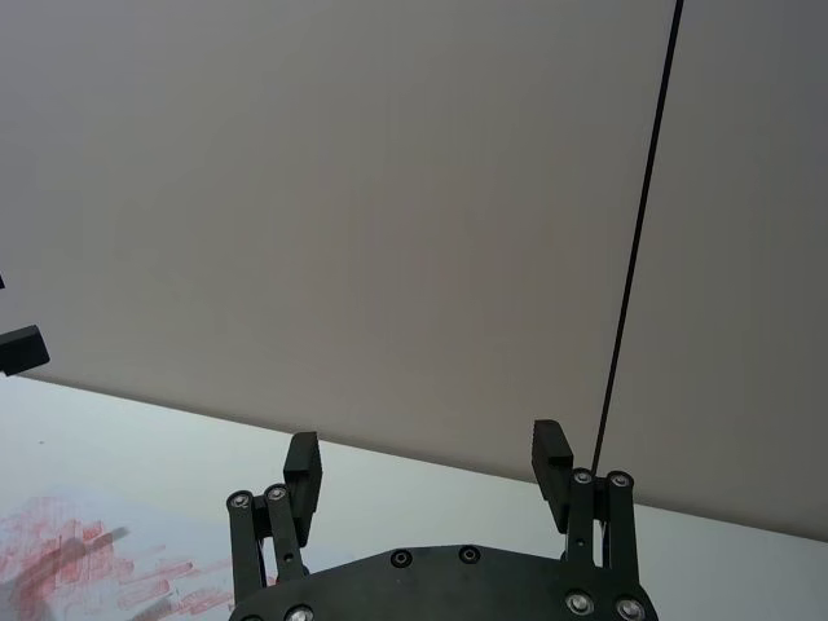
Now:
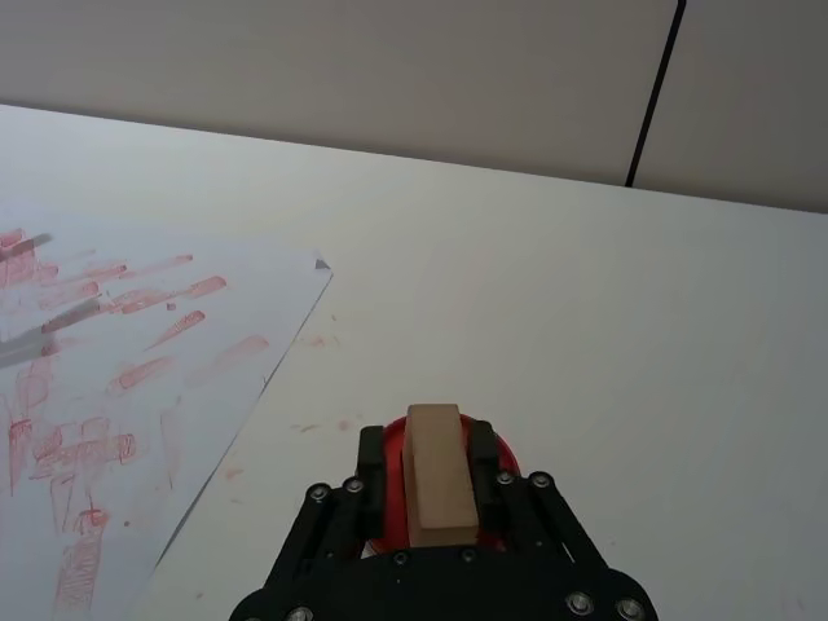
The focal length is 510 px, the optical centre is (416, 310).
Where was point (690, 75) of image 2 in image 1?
[624, 419]
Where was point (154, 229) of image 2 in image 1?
[214, 526]
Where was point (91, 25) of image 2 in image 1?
[179, 346]
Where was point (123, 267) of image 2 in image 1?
[189, 564]
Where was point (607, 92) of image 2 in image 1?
[567, 425]
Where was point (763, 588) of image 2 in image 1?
out of view
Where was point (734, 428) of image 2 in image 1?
out of view
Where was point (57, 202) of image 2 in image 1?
[131, 494]
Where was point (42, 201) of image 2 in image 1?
[118, 492]
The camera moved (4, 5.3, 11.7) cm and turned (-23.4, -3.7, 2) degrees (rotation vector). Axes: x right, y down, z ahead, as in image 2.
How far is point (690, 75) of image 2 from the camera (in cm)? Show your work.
In image 1: (624, 419)
Lens distortion: small
Without the rotation = (624, 419) rotated by (23.4, 3.7, -2) degrees = (664, 200)
Parallax in y = 200 - 75 = 125 px
Pixels from centre = 200 - 310 = -110 px
Depth = (focal length × move down - pixels from centre × move ahead) / parallax = (510 × 5.3 - (-110) × 11.7) / 125 = (2703 - (-1287)) / 125 = 3990 / 125 = 31.9 cm
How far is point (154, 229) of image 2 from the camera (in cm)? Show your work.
In image 1: (214, 526)
Lens distortion: small
Without the rotation = (214, 526) rotated by (23.4, 3.7, -2) degrees = (269, 309)
Parallax in x = 269 - 154 = 115 px
Pixels from centre = 269 - 416 = -147 px
Depth = (focal length × move right - pixels from centre × move ahead) / parallax = (510 × 4 - (-147) × 11.7) / 115 = (2040 - (-1719.9)) / 115 = 3759.9 / 115 = 32.7 cm
